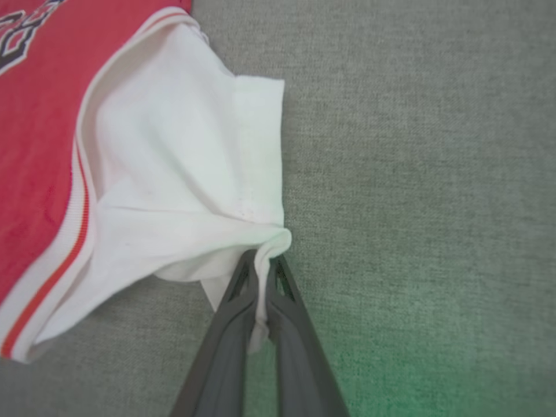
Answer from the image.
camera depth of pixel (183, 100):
4.7 inches
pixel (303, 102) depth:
4.8 inches
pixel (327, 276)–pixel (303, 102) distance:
2.8 inches
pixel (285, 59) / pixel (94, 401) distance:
6.3 inches
